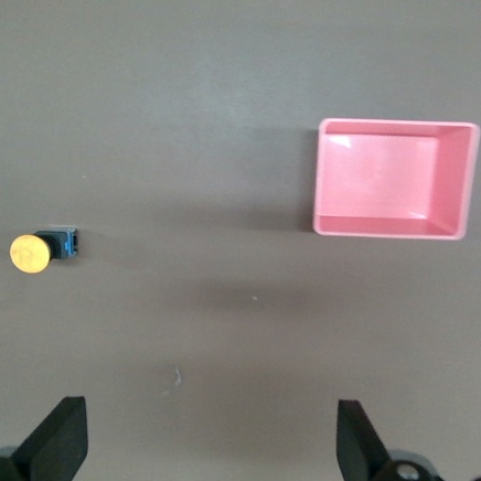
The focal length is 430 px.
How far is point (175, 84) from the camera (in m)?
0.457
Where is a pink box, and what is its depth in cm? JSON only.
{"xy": [394, 179], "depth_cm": 46.9}
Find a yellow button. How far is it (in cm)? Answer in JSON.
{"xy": [29, 250], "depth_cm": 42.2}
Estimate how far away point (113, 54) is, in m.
0.452
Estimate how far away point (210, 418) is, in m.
0.544
